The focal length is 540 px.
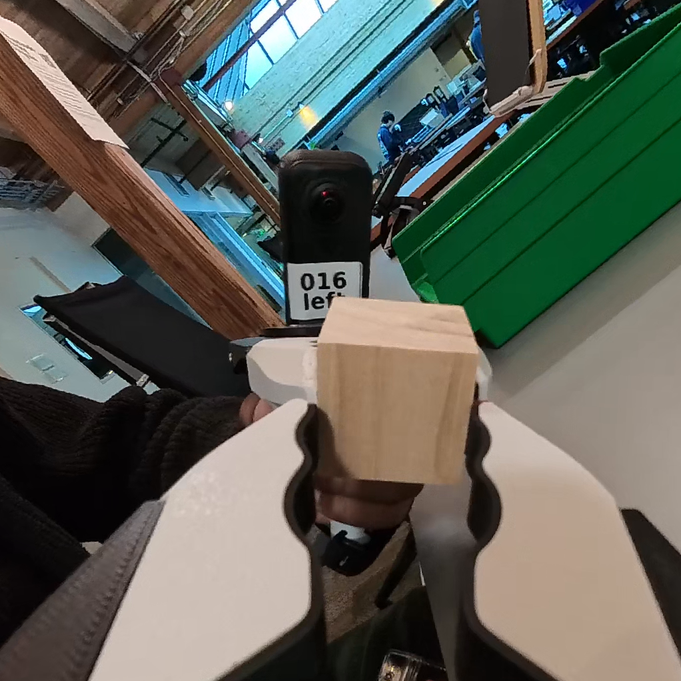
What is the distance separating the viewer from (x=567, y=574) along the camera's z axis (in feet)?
0.24

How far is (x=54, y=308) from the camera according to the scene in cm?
103.1

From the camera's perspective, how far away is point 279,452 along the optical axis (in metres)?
0.11

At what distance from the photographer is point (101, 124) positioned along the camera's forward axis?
6.609 ft

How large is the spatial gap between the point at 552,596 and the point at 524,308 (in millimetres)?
377

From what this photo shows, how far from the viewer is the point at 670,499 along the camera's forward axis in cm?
18.9

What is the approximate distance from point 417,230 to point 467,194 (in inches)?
2.51

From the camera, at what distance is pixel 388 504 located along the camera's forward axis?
24.1 cm

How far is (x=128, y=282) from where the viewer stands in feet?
4.64

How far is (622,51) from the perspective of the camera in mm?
540

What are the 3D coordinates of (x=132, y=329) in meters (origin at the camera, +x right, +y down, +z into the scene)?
(-0.413, -0.007, 1.170)

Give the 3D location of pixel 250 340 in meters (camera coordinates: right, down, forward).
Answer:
(-0.036, 0.002, 0.233)

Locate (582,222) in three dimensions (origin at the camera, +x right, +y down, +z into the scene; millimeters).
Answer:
(183, -85, 405)

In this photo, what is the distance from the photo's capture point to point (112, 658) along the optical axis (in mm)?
65
